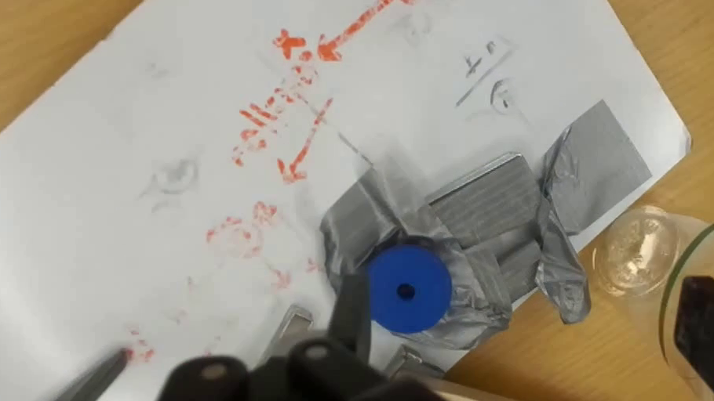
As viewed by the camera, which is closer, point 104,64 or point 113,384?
point 104,64

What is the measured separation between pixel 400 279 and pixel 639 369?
0.506ft

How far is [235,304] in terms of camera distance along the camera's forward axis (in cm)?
25.1

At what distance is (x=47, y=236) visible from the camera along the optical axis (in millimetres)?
234

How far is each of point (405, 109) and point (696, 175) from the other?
0.15m

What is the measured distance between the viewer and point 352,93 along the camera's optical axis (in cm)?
23.7

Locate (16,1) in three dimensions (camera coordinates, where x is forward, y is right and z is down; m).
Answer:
(0.217, -0.118, -0.069)

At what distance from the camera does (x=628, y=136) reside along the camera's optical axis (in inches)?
10.06

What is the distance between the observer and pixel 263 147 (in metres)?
0.24

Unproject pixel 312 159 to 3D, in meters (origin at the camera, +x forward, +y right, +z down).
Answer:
(0.242, -0.018, -0.017)

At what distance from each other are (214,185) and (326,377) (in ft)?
0.48

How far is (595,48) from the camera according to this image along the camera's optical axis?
0.24 meters

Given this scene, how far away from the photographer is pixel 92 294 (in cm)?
24.1

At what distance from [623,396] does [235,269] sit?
214 mm

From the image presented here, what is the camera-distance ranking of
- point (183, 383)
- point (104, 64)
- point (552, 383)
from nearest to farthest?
point (183, 383)
point (104, 64)
point (552, 383)

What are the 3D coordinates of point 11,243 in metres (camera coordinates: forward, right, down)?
(0.233, -0.130, 0.016)

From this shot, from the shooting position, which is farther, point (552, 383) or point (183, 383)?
point (552, 383)

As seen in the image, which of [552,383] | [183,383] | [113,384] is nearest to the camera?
[183,383]

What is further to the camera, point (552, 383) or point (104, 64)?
point (552, 383)

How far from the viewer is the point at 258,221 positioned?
0.802 ft

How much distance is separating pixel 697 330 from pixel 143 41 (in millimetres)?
207

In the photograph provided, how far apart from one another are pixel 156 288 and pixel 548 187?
0.17 m

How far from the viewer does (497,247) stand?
25.3 centimetres
